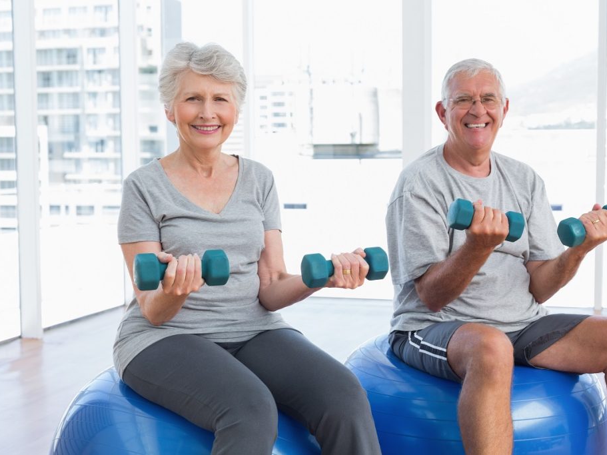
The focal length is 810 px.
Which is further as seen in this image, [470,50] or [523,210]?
[470,50]

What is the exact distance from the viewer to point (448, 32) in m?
4.40

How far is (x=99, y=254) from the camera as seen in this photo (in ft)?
14.9

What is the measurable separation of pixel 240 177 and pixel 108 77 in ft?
9.84

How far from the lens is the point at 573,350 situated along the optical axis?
1813 mm

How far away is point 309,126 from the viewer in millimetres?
4699

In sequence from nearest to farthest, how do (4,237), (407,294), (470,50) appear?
1. (407,294)
2. (4,237)
3. (470,50)

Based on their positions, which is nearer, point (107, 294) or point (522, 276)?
point (522, 276)

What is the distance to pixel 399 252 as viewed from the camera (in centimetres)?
192

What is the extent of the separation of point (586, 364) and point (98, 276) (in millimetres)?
3231

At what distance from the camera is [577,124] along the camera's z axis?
426 centimetres

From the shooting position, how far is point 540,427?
5.59 ft

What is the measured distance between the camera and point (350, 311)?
4384mm

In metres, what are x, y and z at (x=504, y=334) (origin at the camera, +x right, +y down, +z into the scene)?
(0.43, 0.23, 1.72)

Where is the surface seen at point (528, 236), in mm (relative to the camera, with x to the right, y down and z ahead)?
(555, 23, 1990)

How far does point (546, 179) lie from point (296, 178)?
1.40 meters

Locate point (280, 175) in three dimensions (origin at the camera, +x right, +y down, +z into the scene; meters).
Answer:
(-0.13, -0.30, 4.75)

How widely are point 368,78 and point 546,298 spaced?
283cm

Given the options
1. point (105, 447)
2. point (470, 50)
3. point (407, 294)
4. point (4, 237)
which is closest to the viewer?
point (105, 447)

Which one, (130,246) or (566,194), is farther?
(566,194)

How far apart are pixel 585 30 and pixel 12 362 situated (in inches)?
127

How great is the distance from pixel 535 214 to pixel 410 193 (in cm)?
35

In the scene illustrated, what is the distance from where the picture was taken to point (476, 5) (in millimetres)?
4345
